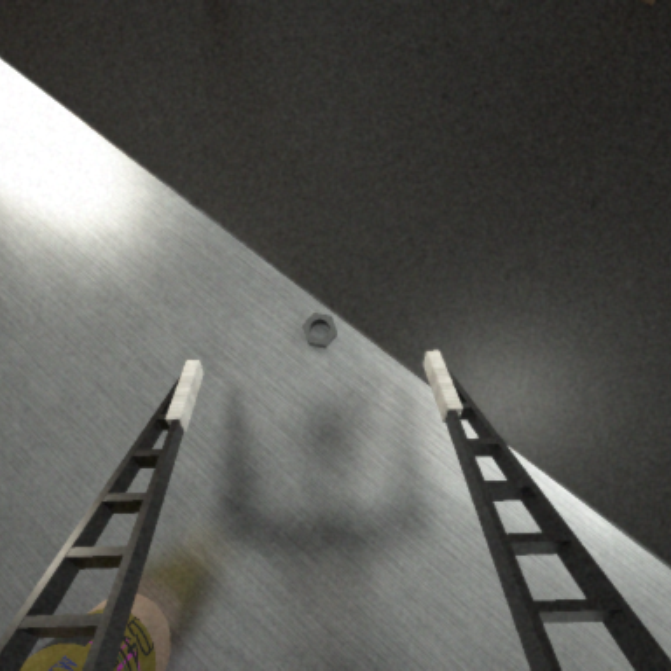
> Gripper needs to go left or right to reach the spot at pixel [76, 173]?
Left, that's it.
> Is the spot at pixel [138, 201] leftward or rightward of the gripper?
Hmm, left.
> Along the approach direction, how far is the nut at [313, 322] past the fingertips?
Still 37mm.
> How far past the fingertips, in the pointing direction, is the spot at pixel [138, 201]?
Approximately 109mm.
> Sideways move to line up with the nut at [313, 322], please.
About 1mm to the right.
